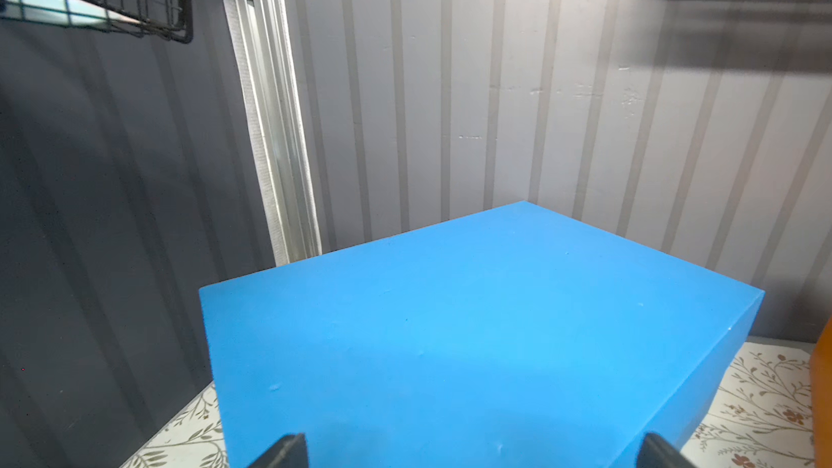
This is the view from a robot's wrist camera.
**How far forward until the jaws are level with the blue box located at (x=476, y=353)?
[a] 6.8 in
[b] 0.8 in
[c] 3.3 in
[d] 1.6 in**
[c]

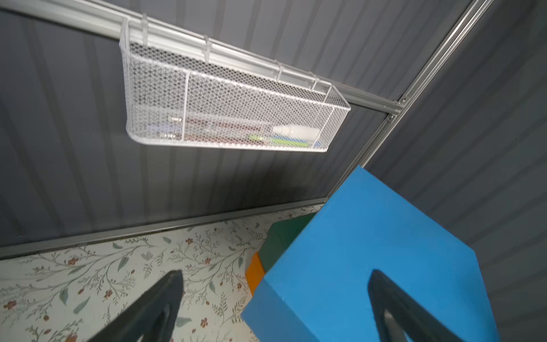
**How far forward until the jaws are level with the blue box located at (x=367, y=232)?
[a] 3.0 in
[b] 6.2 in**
[b]

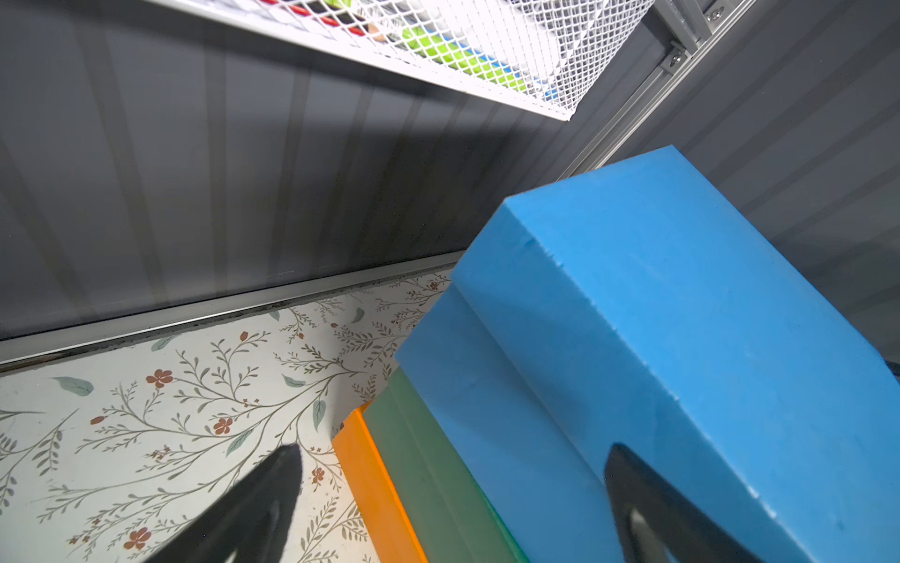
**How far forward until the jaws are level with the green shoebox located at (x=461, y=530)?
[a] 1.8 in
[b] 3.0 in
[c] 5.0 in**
[a]

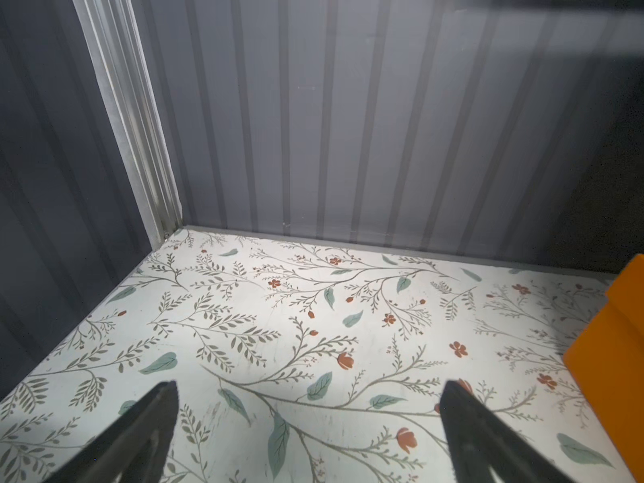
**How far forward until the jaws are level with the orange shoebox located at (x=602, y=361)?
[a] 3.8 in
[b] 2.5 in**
[a]

